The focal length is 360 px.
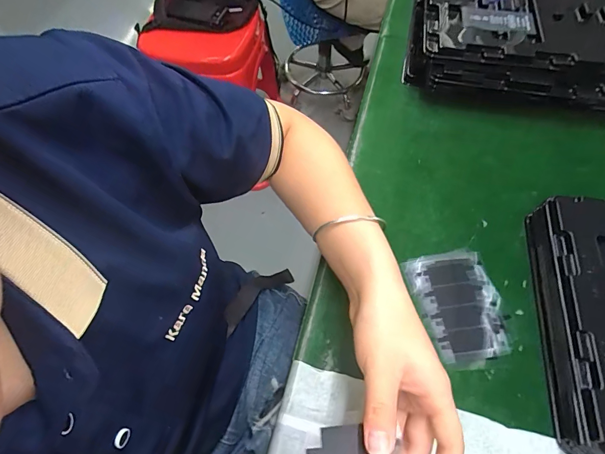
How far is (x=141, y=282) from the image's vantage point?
232 millimetres

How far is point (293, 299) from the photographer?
0.53 meters

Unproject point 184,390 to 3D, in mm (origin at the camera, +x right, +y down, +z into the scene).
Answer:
(-97, 134, 296)

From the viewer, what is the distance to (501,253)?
1.208 ft

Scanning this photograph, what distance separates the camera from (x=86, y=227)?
0.662 ft

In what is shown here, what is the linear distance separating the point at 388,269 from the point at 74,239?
208 millimetres

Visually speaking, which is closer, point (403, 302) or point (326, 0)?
point (403, 302)

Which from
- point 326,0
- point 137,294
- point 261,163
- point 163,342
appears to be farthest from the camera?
point 326,0

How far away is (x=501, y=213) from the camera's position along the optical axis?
0.39 meters

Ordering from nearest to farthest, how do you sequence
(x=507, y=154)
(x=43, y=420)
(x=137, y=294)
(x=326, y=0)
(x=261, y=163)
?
1. (x=43, y=420)
2. (x=137, y=294)
3. (x=261, y=163)
4. (x=507, y=154)
5. (x=326, y=0)

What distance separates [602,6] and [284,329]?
0.58 meters

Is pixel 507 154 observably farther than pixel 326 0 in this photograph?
No

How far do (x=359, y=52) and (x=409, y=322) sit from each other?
1.49 m

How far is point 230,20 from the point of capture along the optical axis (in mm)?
1001

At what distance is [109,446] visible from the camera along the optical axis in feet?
0.75

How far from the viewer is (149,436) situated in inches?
10.24

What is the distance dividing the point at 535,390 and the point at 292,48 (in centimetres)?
147.4

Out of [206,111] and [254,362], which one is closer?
[206,111]

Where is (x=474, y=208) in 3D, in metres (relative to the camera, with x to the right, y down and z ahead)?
(0.186, -0.020, 0.390)

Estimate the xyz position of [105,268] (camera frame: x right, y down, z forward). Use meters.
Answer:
(-0.115, 0.024, 0.211)

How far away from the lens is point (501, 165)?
0.42 m

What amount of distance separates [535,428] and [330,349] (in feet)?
0.57

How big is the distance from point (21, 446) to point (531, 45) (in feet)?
1.88
